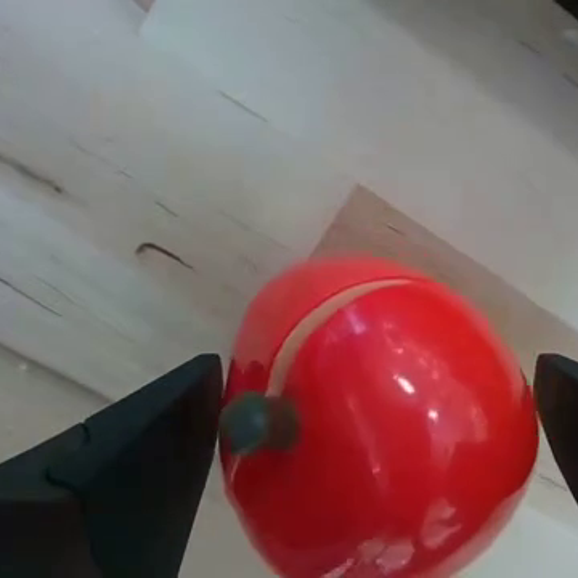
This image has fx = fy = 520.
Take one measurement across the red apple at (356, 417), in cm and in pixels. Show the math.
Real size ≈ 5.3 cm
Edges: (220, 417), (535, 417)
Size in the image = 535 - 220 = 315 px
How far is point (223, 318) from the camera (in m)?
0.123
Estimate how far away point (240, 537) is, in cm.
13.8
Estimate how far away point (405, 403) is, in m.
0.078
